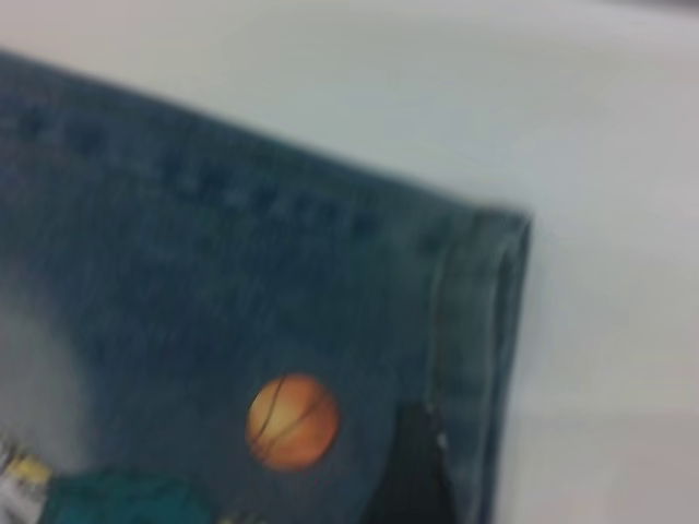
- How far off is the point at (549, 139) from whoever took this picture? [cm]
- 25.7 cm
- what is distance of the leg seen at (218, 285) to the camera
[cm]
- 24.4 cm
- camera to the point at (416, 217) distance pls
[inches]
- 9.7 in
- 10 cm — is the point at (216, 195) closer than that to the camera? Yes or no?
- no
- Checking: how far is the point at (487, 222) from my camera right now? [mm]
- 241 mm
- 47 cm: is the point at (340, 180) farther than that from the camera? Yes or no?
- no
